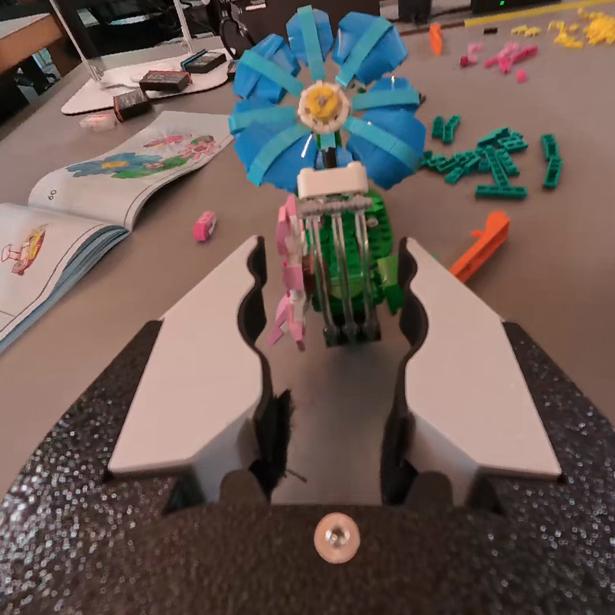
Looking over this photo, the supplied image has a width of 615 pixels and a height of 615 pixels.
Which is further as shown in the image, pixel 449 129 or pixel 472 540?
pixel 449 129

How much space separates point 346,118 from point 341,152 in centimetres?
4.9

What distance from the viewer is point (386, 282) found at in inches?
5.61

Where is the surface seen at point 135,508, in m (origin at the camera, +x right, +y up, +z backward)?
(-0.025, -0.029, -0.061)

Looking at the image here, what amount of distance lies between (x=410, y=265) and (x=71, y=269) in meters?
0.240

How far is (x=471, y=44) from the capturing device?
42.0 cm

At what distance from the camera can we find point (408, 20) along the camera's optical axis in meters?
0.513

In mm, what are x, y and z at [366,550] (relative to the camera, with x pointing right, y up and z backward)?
(8, -31, -51)

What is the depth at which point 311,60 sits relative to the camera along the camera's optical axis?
7.73 inches

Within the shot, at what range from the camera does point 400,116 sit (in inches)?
7.45

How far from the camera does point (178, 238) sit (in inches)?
10.91

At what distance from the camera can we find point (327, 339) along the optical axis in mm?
155

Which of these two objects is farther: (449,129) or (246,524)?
(449,129)

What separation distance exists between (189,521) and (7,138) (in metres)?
0.592

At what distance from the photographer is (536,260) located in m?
0.202

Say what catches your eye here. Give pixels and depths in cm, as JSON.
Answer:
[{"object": "grey desk", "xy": [611, 218], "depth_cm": 21.0}, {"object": "finished blue flower", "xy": [323, 102], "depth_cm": 19.3}, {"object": "matt grey counter", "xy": [611, 266], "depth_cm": 18.9}, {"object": "open booklet", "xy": [46, 232], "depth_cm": 27.7}]

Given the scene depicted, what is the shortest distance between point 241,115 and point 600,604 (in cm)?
22.7
